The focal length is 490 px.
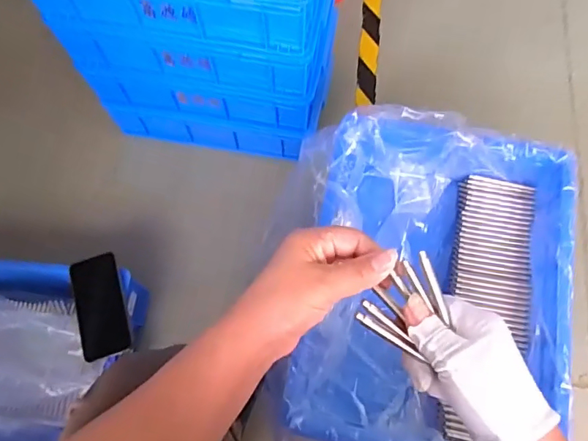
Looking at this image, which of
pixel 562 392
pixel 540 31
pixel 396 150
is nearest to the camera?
pixel 562 392

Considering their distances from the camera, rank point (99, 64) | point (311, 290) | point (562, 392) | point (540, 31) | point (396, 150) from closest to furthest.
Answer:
point (311, 290) → point (562, 392) → point (396, 150) → point (99, 64) → point (540, 31)

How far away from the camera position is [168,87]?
2.780 feet

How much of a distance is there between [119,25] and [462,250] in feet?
1.911

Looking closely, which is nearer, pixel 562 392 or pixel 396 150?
pixel 562 392

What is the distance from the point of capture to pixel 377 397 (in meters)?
0.625

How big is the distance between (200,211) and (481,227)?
1.871ft

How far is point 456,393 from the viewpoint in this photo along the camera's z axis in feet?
1.035

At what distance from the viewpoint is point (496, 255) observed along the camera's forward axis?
658 mm

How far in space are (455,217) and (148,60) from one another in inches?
20.88

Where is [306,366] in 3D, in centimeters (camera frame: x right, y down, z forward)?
(1.4, 16.4, 54.6)

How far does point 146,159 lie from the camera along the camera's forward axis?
0.957m

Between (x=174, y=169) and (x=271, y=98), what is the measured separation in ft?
0.925

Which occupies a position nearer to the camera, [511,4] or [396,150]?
[396,150]

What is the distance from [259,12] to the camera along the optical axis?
650 mm

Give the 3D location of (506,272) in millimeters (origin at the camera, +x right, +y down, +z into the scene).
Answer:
(280, 69, 647)

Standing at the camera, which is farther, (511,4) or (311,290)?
(511,4)

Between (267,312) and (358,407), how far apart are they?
0.349m

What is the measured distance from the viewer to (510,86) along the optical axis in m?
1.053

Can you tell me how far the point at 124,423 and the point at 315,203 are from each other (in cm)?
35.3

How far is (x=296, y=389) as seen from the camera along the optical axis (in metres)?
0.540

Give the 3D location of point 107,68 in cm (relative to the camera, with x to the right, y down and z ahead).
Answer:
(-30.6, -25.0, 82.1)

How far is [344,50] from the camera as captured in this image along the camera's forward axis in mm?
1051
